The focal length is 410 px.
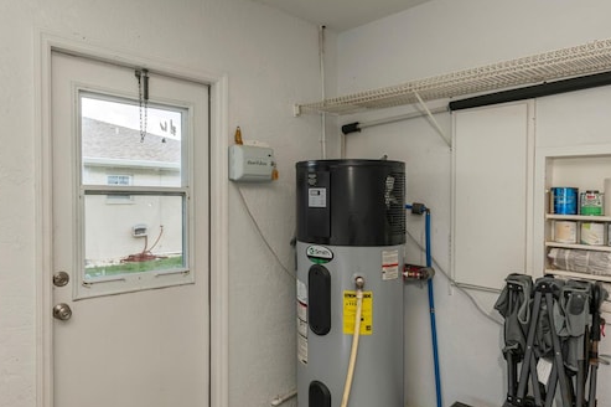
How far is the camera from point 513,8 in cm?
220

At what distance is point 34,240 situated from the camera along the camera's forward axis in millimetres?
1605

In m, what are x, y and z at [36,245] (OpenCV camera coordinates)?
(-1.10, 0.17, 1.60)

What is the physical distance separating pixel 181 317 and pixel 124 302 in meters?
0.34

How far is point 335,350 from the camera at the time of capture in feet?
6.39

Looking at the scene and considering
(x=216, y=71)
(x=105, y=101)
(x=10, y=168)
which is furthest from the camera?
(x=216, y=71)

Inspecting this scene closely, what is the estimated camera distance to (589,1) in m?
1.98

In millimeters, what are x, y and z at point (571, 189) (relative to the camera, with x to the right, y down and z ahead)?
(1222, -61, 1982)

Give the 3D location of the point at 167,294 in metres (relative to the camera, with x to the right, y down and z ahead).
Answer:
(-0.73, 0.48, 2.10)

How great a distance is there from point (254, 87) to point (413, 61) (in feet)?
3.18

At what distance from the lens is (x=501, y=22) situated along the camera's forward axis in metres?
2.24

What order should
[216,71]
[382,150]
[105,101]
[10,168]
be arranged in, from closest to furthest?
[10,168] → [105,101] → [216,71] → [382,150]

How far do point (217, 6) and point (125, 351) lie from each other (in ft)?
6.15

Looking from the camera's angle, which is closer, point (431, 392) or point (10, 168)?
point (10, 168)

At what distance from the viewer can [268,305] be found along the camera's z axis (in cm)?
249

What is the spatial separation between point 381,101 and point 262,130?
73 cm

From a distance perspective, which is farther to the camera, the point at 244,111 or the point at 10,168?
the point at 244,111

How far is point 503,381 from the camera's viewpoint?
7.10ft

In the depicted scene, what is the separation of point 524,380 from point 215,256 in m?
1.55

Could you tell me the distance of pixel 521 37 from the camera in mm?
2170

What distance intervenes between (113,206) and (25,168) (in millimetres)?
412

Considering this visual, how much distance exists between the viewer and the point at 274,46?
2.56m

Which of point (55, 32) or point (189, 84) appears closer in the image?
point (55, 32)
